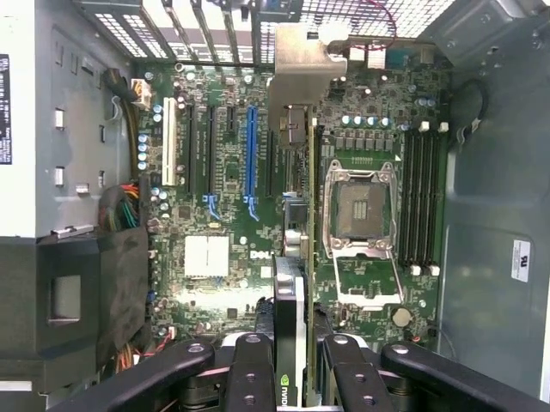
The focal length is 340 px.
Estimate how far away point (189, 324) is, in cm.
35.7
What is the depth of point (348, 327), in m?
0.36
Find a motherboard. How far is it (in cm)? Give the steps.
Pixel: (229, 190)
Endpoints: (151, 200), (441, 208)
Apparent span = √((441 − 151)² + (208 − 200)²) = 290 px
Physical span ≈ 30.3 cm
Distance from the camera = focal length × physical span ÷ apparent span = 340 × 30.3 ÷ 290 = 35.5 cm
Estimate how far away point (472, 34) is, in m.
0.26
